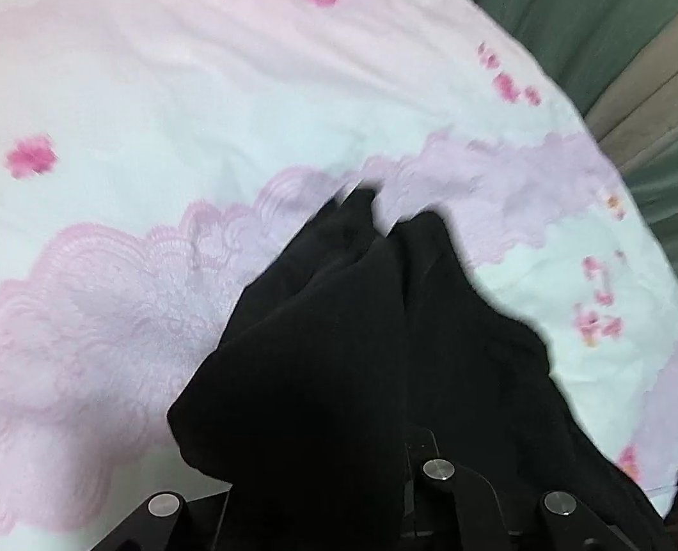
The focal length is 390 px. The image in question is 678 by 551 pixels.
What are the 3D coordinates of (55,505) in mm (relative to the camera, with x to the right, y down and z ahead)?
(-158, 122, 147)

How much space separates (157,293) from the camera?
0.216 m

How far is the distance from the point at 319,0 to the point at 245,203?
0.320 meters

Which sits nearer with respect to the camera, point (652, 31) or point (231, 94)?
point (231, 94)

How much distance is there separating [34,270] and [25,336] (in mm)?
39

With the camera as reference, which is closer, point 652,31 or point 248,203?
point 248,203

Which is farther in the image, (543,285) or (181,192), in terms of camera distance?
(543,285)

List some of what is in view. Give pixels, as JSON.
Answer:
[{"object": "black pants", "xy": [359, 359]}]

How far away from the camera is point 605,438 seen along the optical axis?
0.338 meters

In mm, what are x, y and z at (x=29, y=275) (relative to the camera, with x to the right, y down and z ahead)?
(-184, -3, 183)

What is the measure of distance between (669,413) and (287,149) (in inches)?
24.47

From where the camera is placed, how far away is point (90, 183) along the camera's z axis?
0.217m

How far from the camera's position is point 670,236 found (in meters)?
1.071

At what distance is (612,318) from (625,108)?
1.077 meters

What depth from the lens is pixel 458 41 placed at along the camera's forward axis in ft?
1.593

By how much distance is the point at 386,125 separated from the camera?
34.9cm

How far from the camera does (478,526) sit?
0.188 feet

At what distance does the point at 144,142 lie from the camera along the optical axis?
243mm
